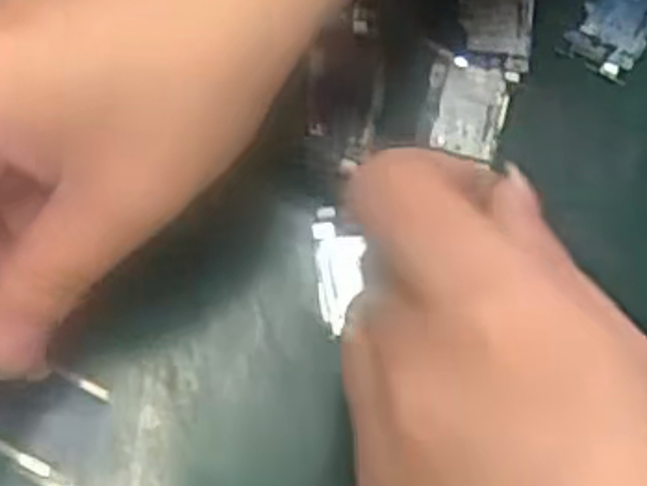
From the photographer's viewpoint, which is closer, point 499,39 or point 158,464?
point 158,464

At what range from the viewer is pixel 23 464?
0.274 meters

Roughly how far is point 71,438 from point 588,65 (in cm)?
18.2

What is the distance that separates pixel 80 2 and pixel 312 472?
0.432 feet

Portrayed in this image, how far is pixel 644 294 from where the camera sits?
0.312 metres

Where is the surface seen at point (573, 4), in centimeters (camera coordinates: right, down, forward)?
(7.5, -7.2, 33.6)

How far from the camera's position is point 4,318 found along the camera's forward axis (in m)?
0.244

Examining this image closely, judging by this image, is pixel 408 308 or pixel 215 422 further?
pixel 215 422

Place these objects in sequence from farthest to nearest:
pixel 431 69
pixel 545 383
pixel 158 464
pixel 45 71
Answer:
pixel 431 69 > pixel 158 464 > pixel 45 71 > pixel 545 383

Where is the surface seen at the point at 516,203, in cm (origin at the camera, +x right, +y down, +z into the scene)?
(4.2, -0.9, 25.0)

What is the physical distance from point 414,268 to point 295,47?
63 mm

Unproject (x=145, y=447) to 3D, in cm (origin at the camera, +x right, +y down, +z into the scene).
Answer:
(-4.6, 5.2, 28.0)

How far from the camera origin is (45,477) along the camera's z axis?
0.900 feet

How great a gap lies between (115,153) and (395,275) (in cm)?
6.6

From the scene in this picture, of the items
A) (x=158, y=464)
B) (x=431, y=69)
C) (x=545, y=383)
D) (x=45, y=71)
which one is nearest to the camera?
(x=545, y=383)

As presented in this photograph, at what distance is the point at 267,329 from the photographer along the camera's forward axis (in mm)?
296

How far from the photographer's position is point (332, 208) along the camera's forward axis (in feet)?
1.002

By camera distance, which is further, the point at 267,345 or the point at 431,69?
the point at 431,69

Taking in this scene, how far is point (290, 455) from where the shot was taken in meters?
0.284

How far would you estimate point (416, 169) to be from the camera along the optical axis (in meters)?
0.225

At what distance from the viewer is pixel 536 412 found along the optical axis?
0.198 metres

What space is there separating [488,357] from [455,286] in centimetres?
1.4

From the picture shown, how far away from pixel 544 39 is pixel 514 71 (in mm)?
16
